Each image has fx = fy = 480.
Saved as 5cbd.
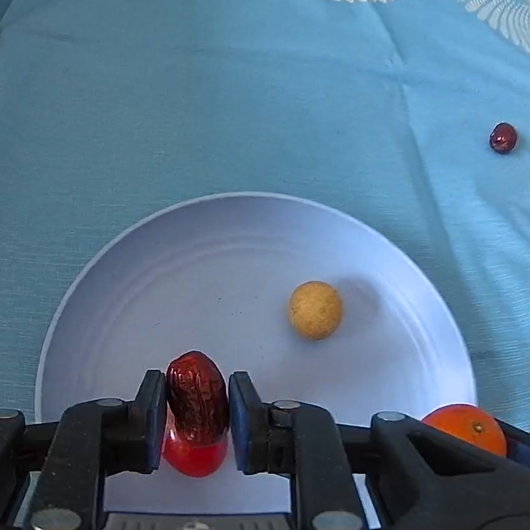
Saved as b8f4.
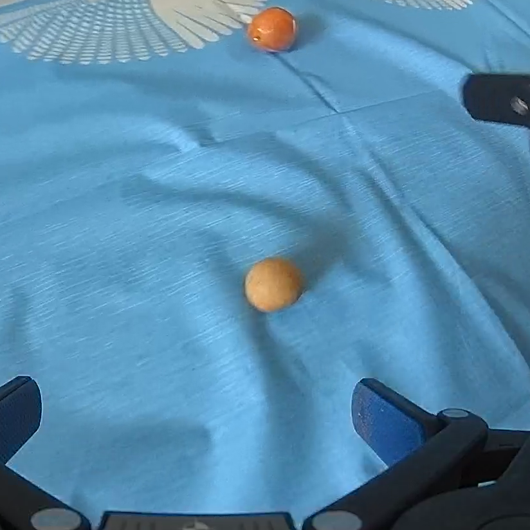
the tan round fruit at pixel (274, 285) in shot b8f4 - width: 2.9 centimetres
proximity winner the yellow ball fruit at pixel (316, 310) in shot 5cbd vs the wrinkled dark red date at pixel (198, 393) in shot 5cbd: the wrinkled dark red date
